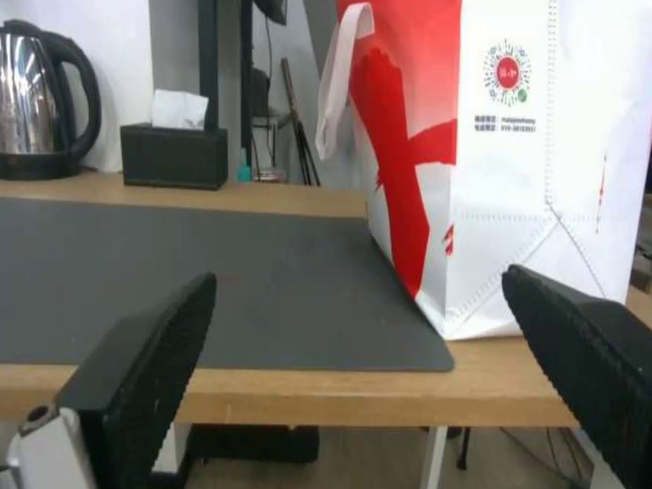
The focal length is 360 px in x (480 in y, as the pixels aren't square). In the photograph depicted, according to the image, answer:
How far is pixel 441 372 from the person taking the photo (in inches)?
11.79

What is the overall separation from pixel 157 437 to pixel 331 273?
374 millimetres

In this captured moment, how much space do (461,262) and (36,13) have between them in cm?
98.1

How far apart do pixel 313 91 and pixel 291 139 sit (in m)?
0.331

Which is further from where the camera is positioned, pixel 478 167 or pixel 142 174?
pixel 142 174

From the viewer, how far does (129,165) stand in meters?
0.762

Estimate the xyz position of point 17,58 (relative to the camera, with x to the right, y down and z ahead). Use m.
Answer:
(-0.599, -0.271, 0.690)

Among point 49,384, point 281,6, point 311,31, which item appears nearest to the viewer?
point 49,384

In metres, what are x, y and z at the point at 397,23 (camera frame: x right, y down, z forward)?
(0.066, -0.151, 0.321)

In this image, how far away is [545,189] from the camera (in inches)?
12.37

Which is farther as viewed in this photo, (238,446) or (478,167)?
(238,446)

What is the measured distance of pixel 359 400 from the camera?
27.0 centimetres

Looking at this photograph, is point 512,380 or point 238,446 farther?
point 238,446

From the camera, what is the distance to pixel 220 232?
0.562 meters

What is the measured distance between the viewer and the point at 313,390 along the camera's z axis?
270 mm

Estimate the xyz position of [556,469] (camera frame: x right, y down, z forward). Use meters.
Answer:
(0.875, 0.640, 1.320)

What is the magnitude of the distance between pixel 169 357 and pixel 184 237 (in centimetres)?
47.8

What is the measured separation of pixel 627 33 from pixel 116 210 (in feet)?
2.303

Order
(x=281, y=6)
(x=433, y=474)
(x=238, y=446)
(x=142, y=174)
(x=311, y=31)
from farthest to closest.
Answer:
(x=311, y=31) → (x=281, y=6) → (x=238, y=446) → (x=433, y=474) → (x=142, y=174)

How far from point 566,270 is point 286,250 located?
0.339 m

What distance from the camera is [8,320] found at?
32.1 cm

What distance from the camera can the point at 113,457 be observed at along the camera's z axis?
2.57 inches

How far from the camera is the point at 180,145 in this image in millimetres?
762
